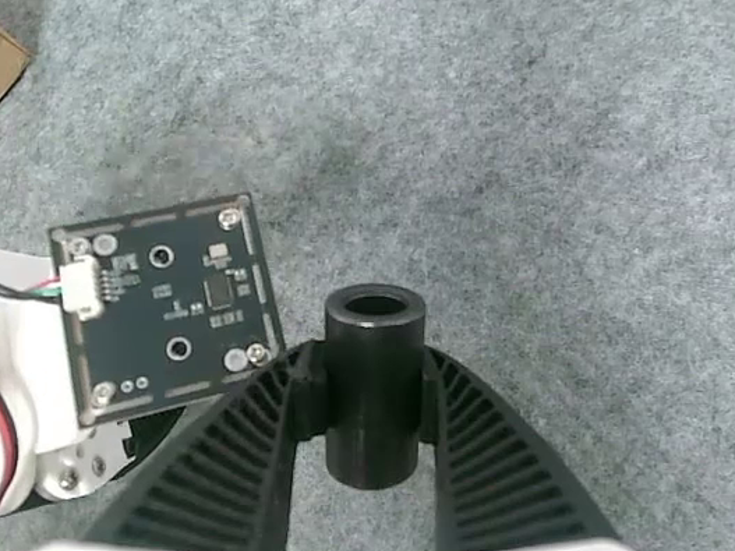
Euclidean the surface at (x=449, y=315)–the surface at (x=681, y=91) (centimetres):
12.0
the held sleeve near (x=373, y=406) distance to camera (centimetres):
12.2
the surface at (x=681, y=91) depth (centimetres):
22.5
3D dist the held sleeve near (x=373, y=406) to the surface at (x=23, y=430) (centimetres):
8.4
depth at the surface at (x=449, y=315) (centimetres):
22.8
viewer distance to the surface at (x=569, y=455) (centimetres):
20.6
